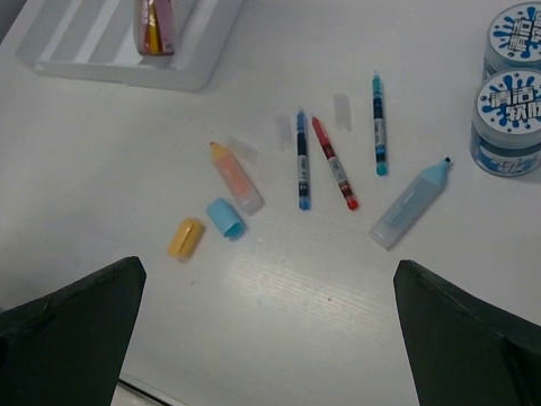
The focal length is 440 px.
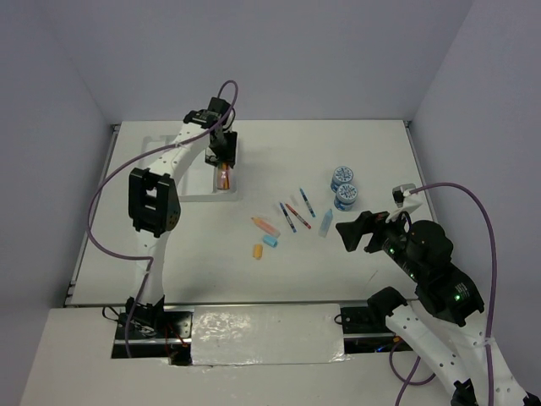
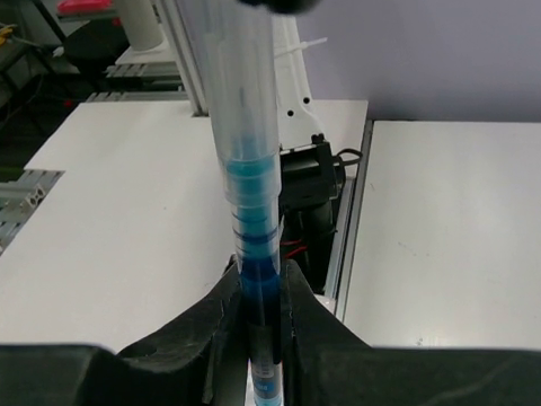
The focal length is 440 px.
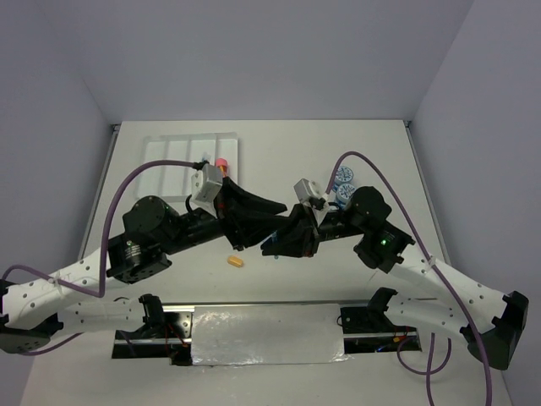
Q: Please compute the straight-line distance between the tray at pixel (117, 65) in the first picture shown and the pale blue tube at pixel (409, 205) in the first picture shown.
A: approx. 40.6 cm
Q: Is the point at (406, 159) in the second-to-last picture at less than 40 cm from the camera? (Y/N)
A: N
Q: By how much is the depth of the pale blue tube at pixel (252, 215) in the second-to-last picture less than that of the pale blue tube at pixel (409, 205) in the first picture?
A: 29.8 cm
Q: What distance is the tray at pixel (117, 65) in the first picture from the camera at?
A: approx. 57.2 cm
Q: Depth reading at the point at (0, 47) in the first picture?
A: approx. 77.2 cm
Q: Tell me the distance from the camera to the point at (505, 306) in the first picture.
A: approx. 34.7 cm
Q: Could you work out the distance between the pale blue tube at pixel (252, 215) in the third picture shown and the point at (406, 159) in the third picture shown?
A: approx. 60.4 cm
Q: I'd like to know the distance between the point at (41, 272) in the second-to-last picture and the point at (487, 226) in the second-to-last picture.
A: approx. 60.5 cm
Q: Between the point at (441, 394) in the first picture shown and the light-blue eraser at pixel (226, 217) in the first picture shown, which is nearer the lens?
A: the point at (441, 394) in the first picture shown
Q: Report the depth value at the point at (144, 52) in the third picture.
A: approx. 106.3 cm
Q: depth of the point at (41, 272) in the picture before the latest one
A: approx. 62.7 cm
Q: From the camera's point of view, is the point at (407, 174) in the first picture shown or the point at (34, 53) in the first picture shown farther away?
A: the point at (34, 53) in the first picture shown
